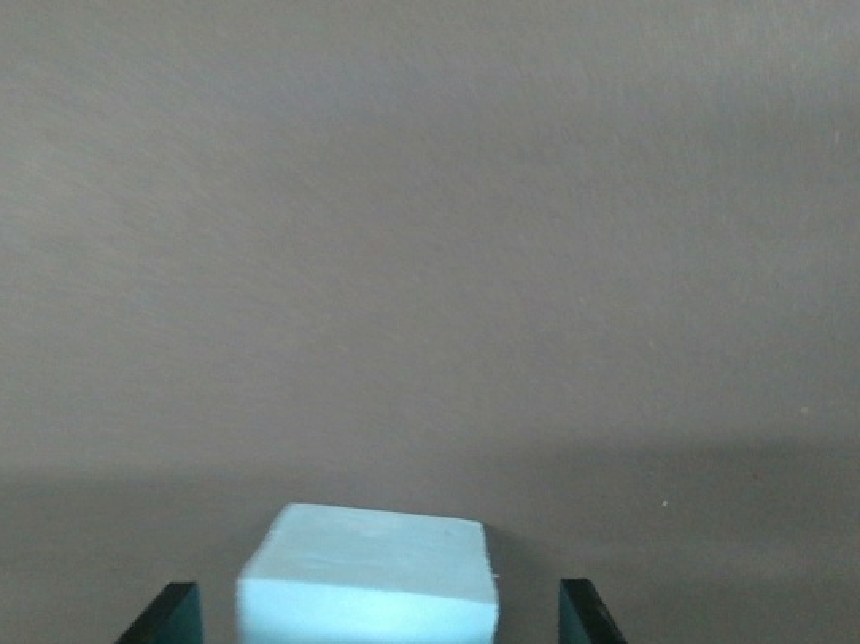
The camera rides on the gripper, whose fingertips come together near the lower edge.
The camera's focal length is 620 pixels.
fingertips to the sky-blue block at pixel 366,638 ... 19 mm
